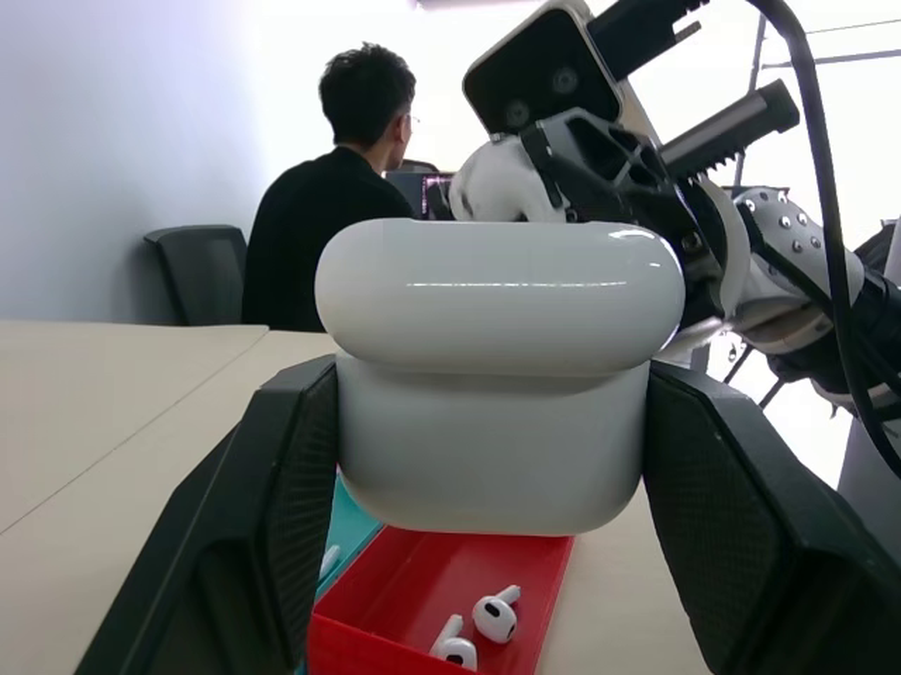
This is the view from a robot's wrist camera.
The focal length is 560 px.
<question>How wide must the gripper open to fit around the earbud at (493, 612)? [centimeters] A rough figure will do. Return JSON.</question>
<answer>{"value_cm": 2}</answer>
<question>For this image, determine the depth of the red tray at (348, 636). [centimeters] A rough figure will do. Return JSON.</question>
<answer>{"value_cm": 22}</answer>
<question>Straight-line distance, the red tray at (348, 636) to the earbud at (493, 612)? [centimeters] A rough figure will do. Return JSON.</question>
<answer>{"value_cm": 8}</answer>
